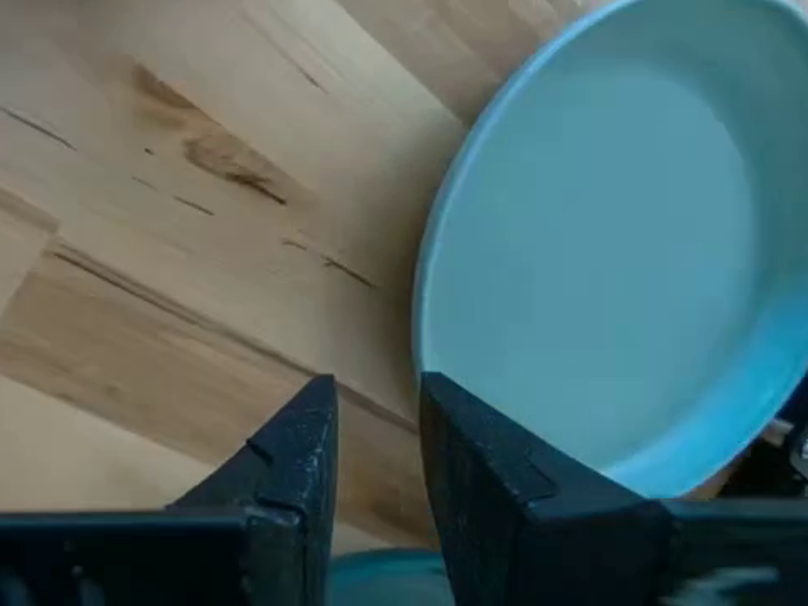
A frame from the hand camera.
Query: left/right distance from the fingertips to the sage green plate at column 640, row 236
Result: 10.4 centimetres right.
Query: Along the approach axis only, how far from the fingertips to the sage green plate at column 640, row 236?
Result: Around 10.0 centimetres.
Query: up or down, end-effector frame, gripper line to the sage green plate at column 640, row 236, how far
Result: 0.9 centimetres up.
